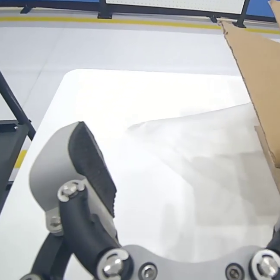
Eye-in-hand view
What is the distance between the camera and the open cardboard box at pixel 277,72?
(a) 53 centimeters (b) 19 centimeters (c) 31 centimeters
b

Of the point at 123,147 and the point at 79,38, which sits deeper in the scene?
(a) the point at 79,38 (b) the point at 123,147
a

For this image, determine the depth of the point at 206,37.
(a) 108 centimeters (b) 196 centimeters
b

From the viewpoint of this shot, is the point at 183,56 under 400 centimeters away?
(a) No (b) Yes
b

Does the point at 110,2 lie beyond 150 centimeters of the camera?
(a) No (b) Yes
b

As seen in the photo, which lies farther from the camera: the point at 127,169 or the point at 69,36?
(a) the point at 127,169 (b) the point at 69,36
b

